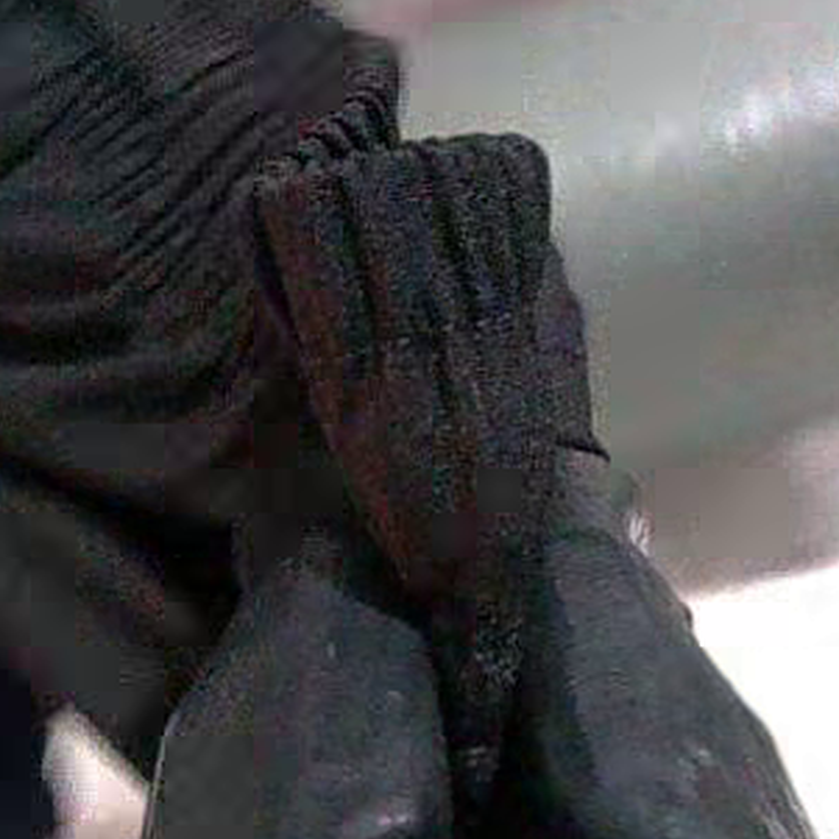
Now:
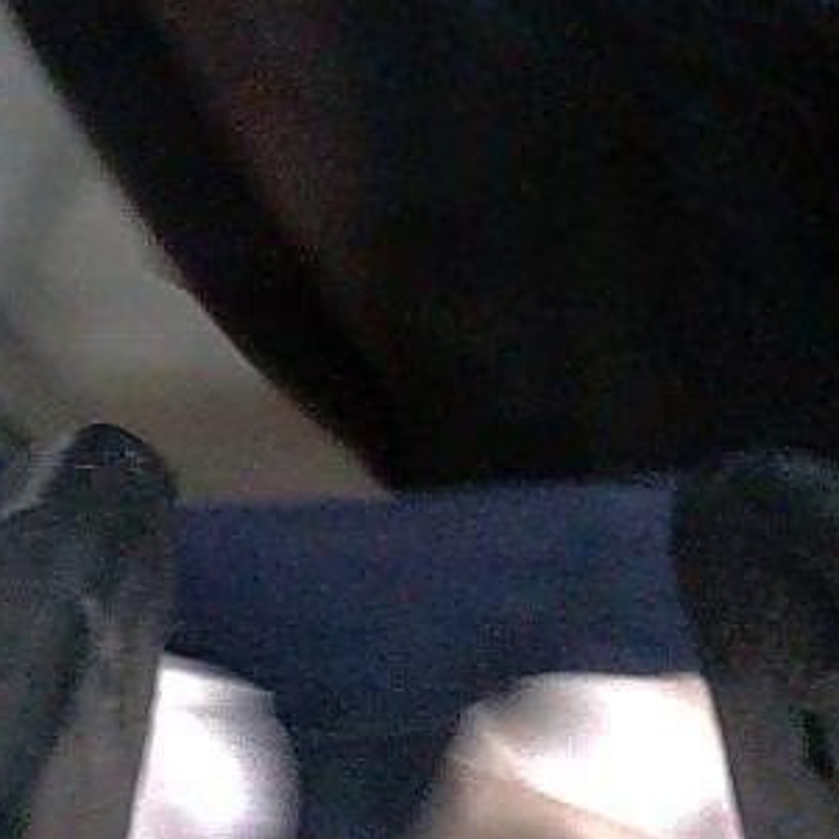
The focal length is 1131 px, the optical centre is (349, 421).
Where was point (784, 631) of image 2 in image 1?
on the gripper
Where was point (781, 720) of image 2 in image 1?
on the gripper
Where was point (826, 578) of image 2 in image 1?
on the gripper
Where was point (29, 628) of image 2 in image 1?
on the gripper
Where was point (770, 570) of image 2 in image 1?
on the gripper
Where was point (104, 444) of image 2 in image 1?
on the gripper
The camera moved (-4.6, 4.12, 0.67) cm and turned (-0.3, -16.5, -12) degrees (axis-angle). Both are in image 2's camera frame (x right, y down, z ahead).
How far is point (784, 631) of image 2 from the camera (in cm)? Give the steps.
Match in image 1: it moves with the camera, so can't triangulate
Estimated depth ≈ 7.8 cm
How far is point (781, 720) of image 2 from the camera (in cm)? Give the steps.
Match in image 1: it moves with the camera, so can't triangulate
Estimated depth ≈ 7.8 cm
